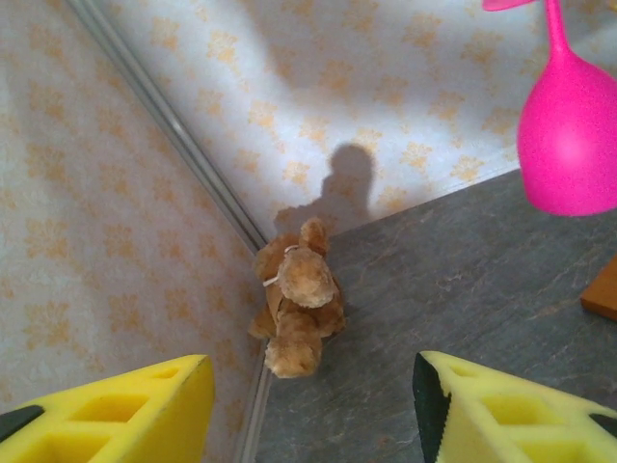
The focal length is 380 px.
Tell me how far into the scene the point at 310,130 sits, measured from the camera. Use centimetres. Around 67.3 cm.
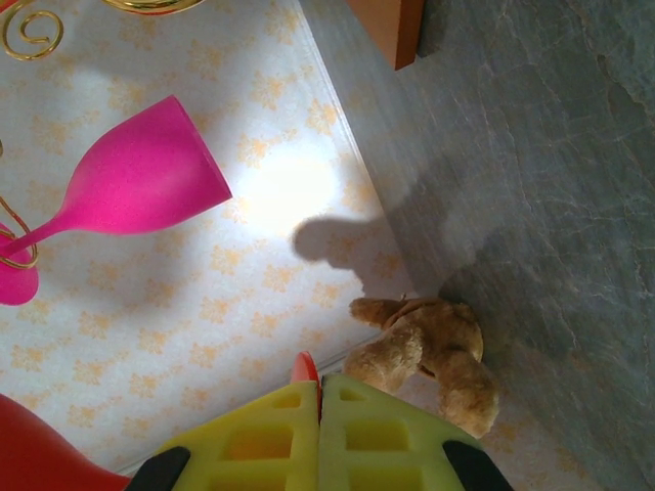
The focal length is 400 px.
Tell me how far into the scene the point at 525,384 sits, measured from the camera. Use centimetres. Around 43.8 cm.
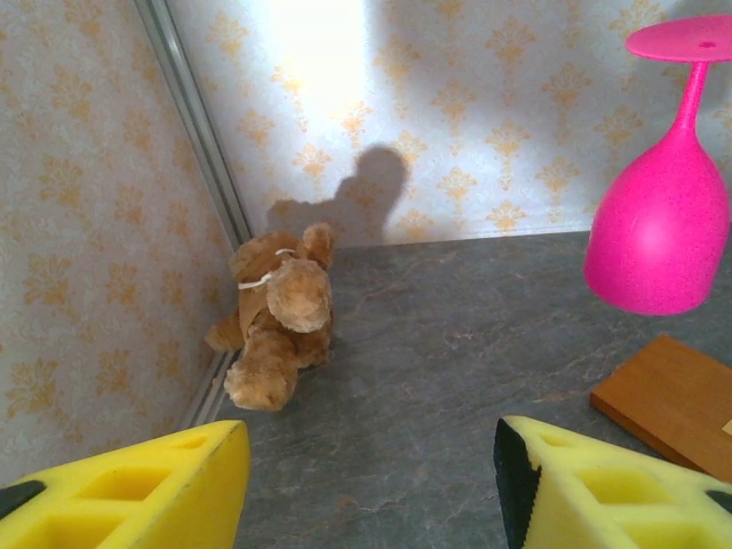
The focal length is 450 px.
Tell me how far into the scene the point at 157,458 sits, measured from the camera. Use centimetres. Around 7.5 cm.
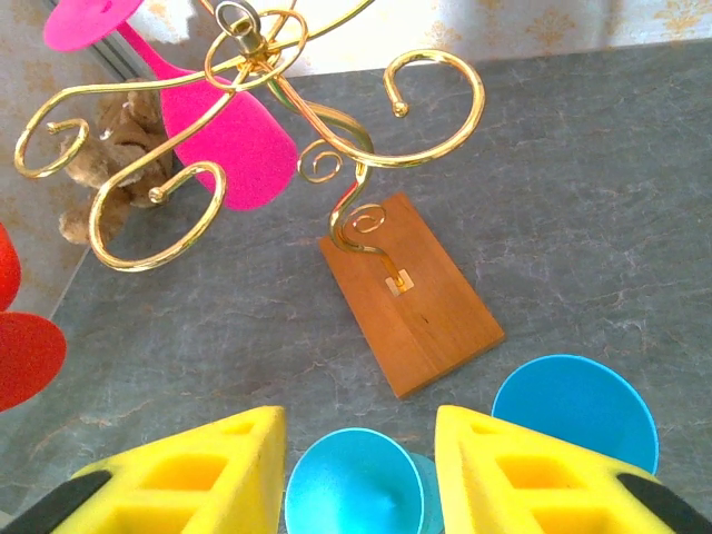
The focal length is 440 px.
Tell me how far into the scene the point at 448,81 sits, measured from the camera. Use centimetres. Around 61.5 cm.
